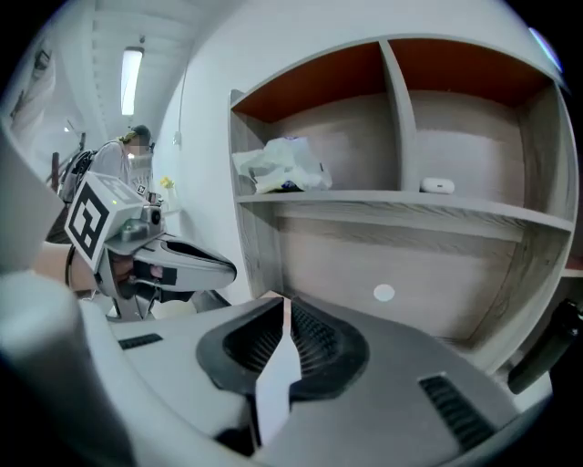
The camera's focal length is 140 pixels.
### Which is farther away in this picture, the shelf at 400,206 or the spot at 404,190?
the shelf at 400,206

